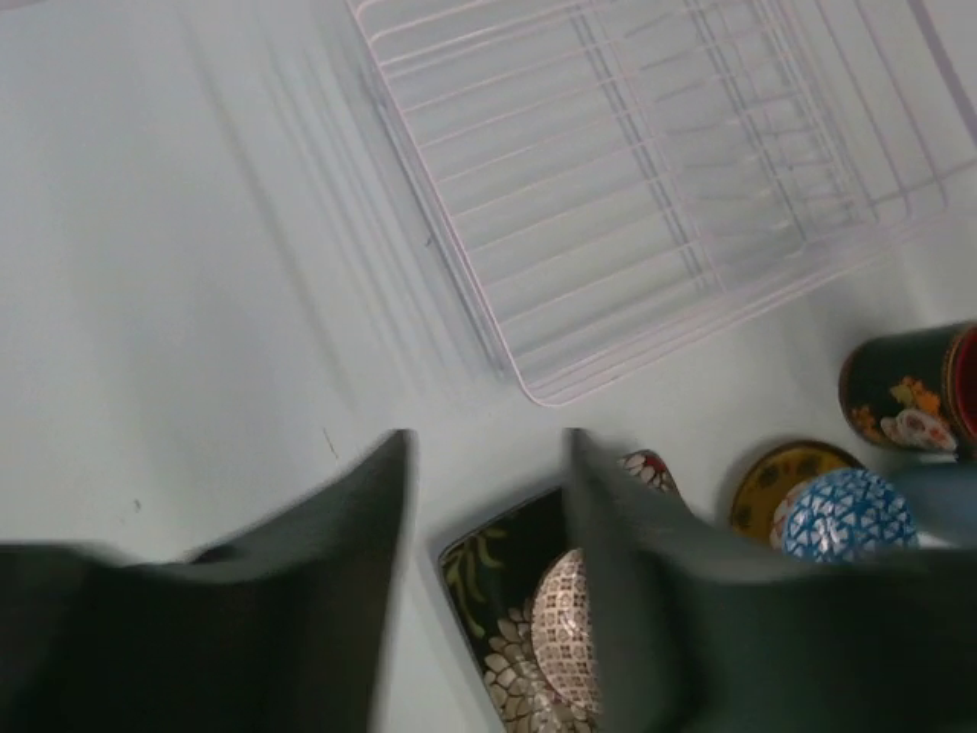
[request] To get the rack at pixel [638, 171] centred in the shot as soon as possible, should the camera turn left or right?
[reply] right
[request] If the wrist turned the camera toward the blue mosaic bowl at pixel [849, 515], would it be turning right or left?
[reply] right
